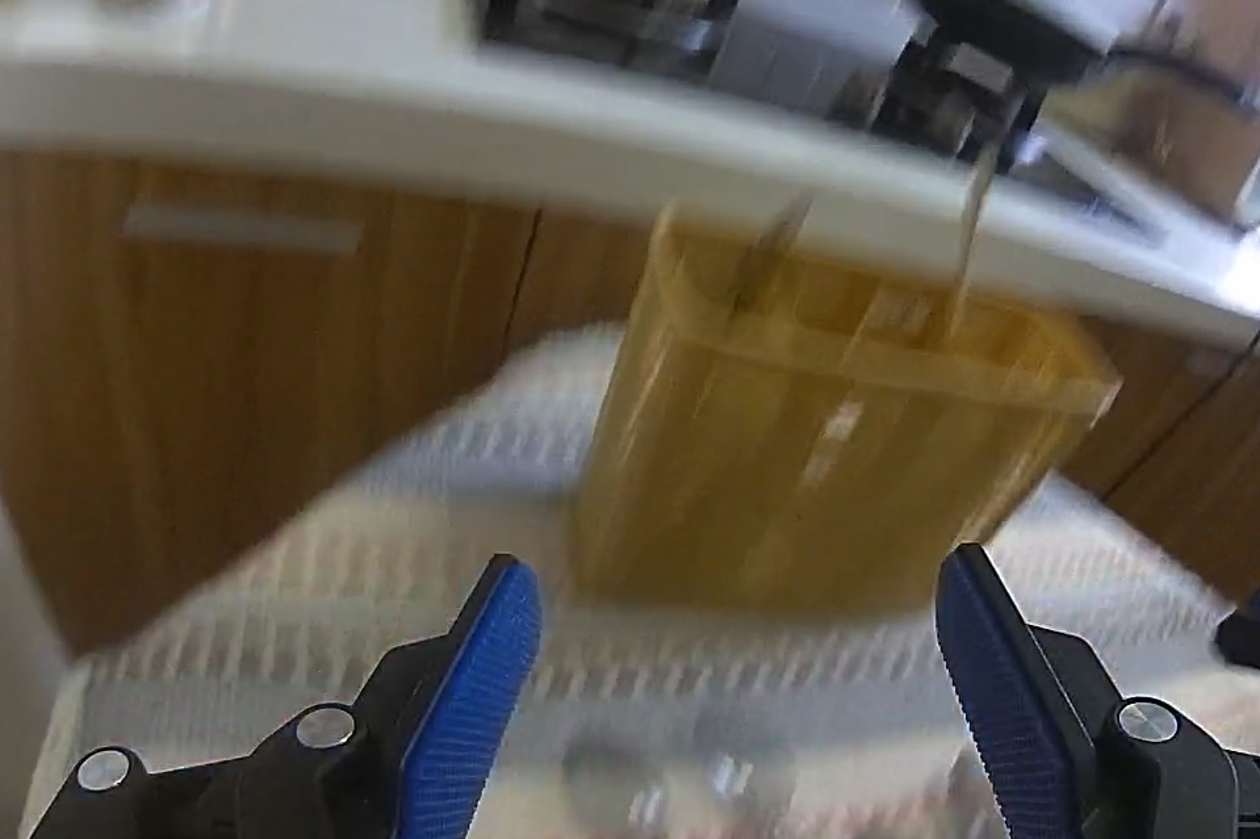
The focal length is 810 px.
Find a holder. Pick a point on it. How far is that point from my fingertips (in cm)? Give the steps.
Where the fingertips would meet: pixel (740, 576), depth ≈ 13.1 cm
Holder: pixel (836, 443), depth ≈ 27.4 cm
Forward = object depth − fingertip depth = 27.4 − 13.1 = 14.3 cm
Right of the fingertips ≈ 3.3 cm
Down from the fingertips ≈ -0.8 cm
Distance = √(forward² + right² + down²) = √(14.3² + 3.3² + (-0.8)²) = 14.7 cm
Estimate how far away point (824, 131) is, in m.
0.573
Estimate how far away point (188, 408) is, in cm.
44.2
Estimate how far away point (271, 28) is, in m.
0.377
